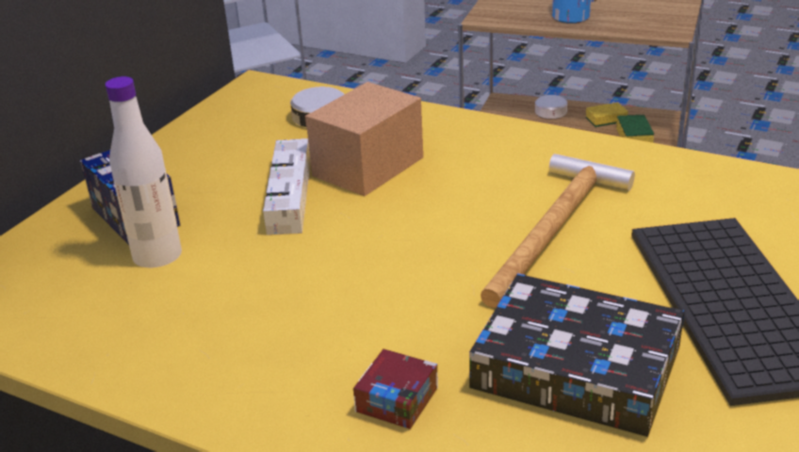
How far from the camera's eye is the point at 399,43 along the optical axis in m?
3.764

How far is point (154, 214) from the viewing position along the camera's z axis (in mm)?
1152

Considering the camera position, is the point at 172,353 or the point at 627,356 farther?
the point at 172,353

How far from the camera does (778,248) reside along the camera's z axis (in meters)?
1.159

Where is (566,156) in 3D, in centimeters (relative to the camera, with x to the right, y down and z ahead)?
(22.4, -9.3, 131.6)

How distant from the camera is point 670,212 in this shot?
1236mm

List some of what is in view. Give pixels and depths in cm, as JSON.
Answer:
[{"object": "box", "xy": [578, 352], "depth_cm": 94.5}]

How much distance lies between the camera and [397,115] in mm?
1304

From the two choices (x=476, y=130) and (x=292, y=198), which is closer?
(x=292, y=198)

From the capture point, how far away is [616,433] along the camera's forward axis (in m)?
0.920

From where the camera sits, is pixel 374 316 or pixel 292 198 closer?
pixel 374 316

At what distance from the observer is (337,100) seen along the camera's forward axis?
4.397 feet

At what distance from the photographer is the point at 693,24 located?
2298 millimetres

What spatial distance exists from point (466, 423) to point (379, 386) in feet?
0.299

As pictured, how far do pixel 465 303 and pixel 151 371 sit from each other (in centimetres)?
34.8

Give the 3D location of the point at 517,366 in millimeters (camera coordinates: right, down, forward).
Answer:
(113, 135, 938)

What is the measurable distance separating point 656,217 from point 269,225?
1.588 feet

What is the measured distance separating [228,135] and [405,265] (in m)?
0.445
